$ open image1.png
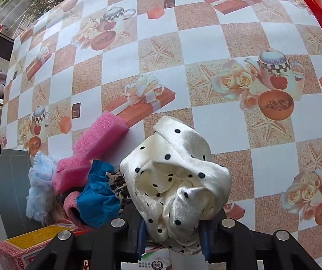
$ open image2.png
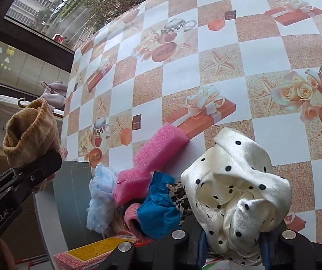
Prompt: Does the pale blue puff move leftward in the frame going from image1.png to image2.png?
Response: no

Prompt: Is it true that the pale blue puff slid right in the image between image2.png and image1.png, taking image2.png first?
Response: no

